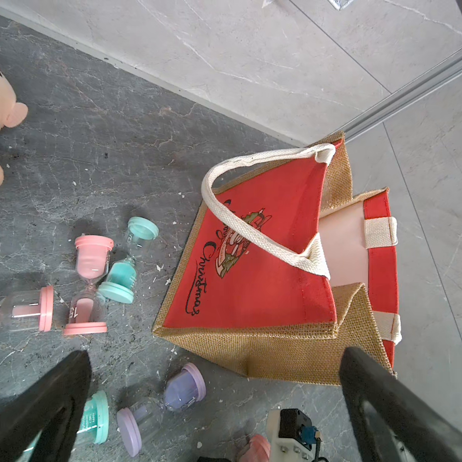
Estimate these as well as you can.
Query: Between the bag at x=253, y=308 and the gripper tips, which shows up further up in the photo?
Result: The bag at x=253, y=308.
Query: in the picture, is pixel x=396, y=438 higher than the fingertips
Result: No.
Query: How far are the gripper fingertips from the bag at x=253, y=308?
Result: ~16.7 centimetres.
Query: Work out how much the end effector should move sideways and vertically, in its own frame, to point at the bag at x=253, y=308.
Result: Right: 3.7 centimetres and down: 10.0 centimetres.
